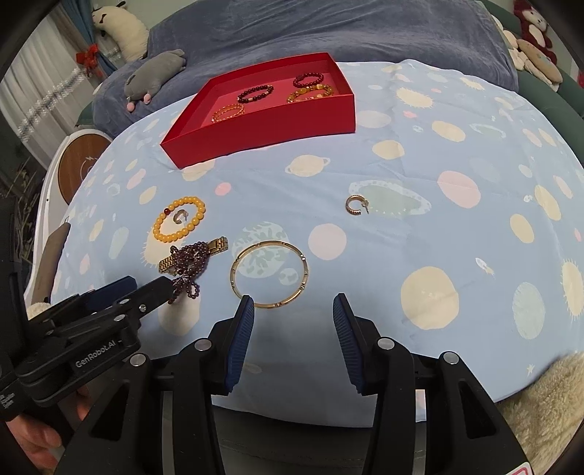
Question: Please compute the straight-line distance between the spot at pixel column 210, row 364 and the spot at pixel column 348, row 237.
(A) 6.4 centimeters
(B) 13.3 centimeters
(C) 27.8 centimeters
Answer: (B)

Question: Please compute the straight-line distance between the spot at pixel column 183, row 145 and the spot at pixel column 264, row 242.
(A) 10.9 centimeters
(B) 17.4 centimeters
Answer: (B)

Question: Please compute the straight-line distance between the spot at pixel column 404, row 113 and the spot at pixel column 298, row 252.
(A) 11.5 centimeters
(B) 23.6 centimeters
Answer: (B)

